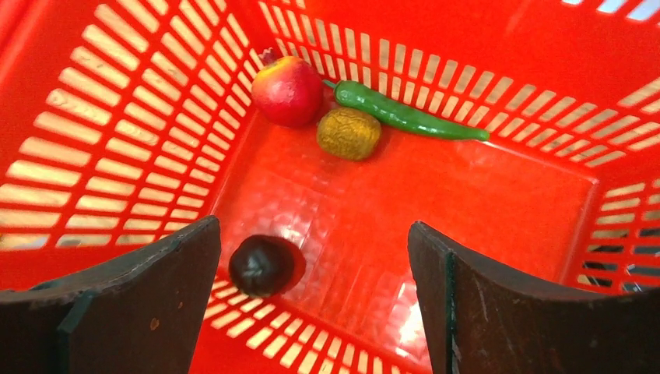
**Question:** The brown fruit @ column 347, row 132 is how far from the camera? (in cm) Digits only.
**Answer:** 33.5

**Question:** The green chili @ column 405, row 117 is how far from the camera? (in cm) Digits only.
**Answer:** 35.0

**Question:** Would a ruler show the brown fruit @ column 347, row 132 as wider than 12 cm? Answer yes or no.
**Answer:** no

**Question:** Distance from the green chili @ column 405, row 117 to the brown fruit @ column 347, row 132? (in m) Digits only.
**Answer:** 0.066

